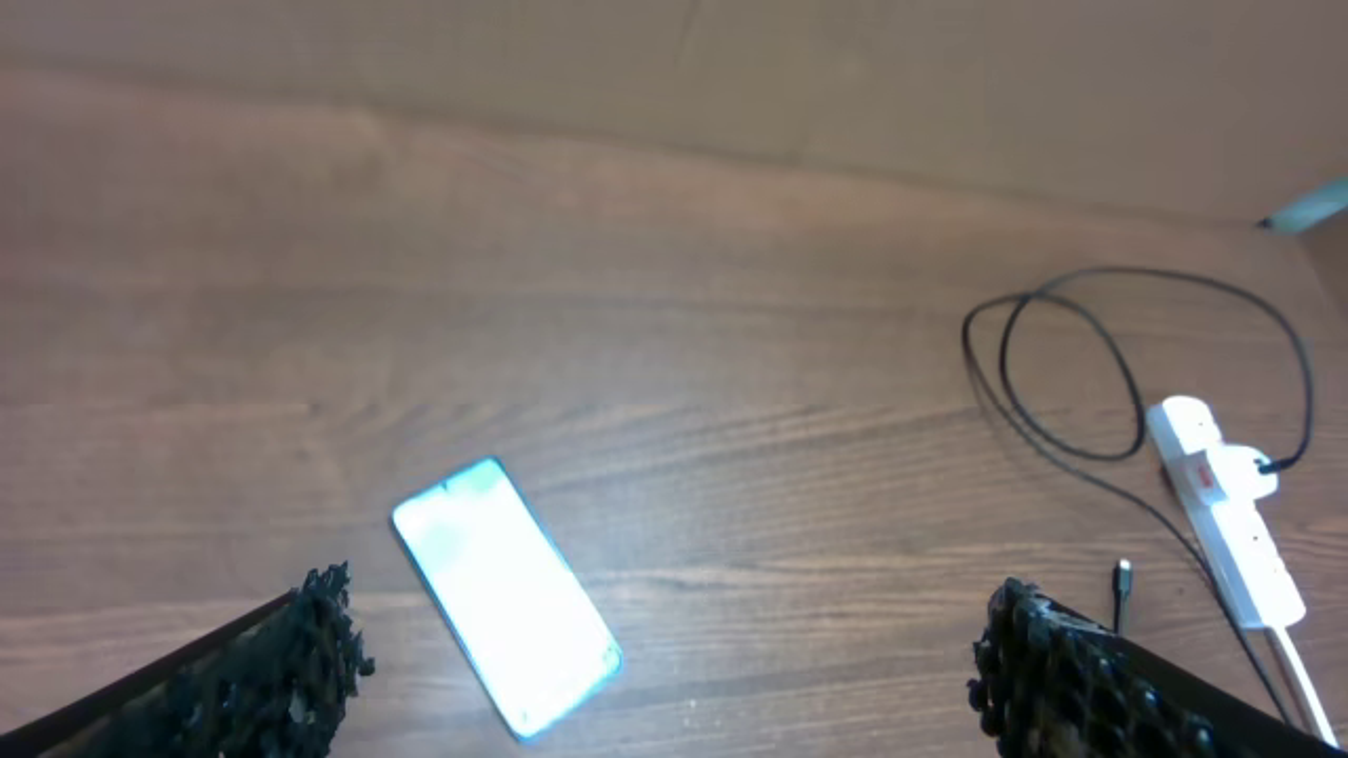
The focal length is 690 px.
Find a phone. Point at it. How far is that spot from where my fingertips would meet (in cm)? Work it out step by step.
Where the fingertips would meet: pixel (668, 623), depth ≈ 9.5 cm
Phone: pixel (531, 630), depth ≈ 41.1 cm
Forward = object depth - fingertip depth = 41.1 - 9.5 = 31.6 cm
Right of the fingertips ≈ -8.6 cm
Down from the fingertips ≈ 11.6 cm
Total distance = √(forward² + right² + down²) = √(31.6² + (-8.6)² + 11.6²) = 34.7 cm
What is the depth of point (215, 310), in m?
0.439
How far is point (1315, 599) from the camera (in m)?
0.630
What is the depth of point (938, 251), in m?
0.672
